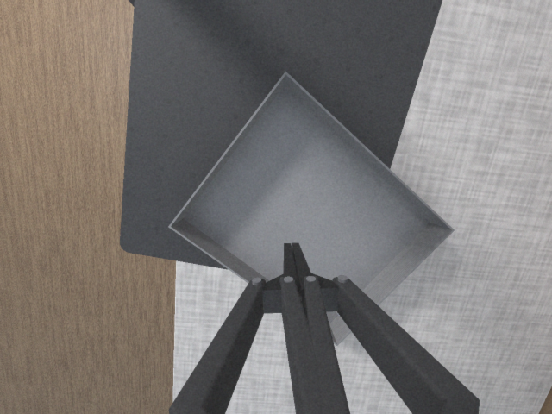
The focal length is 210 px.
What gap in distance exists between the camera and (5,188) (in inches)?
44.79

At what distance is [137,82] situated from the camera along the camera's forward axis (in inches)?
9.69

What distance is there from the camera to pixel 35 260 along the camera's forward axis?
1.227 meters

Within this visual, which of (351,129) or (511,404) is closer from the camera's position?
(351,129)

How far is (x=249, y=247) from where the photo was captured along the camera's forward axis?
290 millimetres

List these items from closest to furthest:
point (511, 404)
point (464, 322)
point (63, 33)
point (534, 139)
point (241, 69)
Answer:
point (241, 69) → point (534, 139) → point (464, 322) → point (511, 404) → point (63, 33)

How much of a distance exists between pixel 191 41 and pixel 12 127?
153.5 cm

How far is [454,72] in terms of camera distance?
256 mm

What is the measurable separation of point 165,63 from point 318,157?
8.41 inches

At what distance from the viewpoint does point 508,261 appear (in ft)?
1.026

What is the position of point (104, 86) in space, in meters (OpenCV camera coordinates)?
(-0.867, -0.610, 1.052)

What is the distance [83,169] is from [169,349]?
123.2 cm

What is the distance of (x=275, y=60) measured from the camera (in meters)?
0.246

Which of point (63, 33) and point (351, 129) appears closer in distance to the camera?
point (351, 129)

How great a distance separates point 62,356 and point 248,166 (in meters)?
2.043

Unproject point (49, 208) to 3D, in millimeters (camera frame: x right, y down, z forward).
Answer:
(-1273, 7, 1168)

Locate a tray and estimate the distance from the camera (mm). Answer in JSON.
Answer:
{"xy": [309, 203], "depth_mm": 280}

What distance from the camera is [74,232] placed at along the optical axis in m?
1.201
